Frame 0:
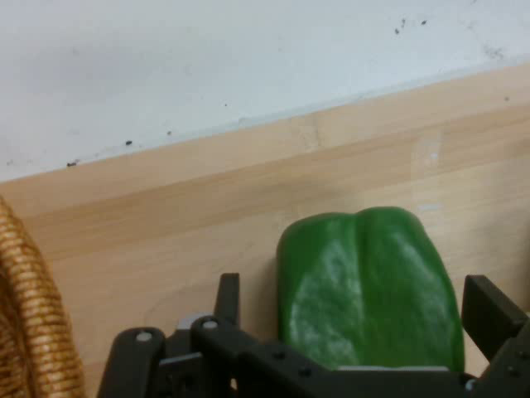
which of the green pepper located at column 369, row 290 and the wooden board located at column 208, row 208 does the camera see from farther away the wooden board
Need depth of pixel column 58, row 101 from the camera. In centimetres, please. roughly 25.4 cm
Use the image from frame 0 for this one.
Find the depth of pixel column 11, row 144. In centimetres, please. roughly 24.9 cm
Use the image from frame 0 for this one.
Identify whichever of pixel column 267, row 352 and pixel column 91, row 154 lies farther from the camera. pixel column 91, row 154
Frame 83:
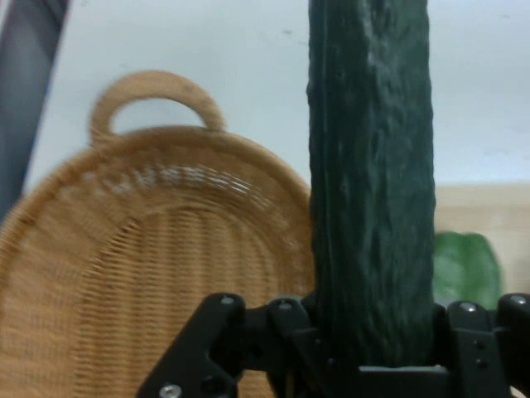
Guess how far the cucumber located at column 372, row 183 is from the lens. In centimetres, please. roughly 12.2 cm
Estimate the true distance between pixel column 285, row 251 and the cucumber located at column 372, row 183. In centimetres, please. roughly 31.0 cm
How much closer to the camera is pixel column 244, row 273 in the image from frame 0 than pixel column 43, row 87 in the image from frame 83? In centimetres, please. 31.0 cm
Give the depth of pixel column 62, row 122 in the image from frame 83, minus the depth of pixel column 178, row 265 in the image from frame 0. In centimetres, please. 27.7 cm
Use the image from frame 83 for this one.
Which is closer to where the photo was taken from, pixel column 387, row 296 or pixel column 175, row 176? pixel column 387, row 296
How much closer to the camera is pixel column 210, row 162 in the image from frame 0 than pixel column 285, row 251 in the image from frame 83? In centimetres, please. 18.4 cm
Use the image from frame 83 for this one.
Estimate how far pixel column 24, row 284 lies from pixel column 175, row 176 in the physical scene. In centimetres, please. roughly 14.9 cm
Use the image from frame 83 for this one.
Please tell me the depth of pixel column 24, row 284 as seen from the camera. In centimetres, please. roughly 40.0 cm
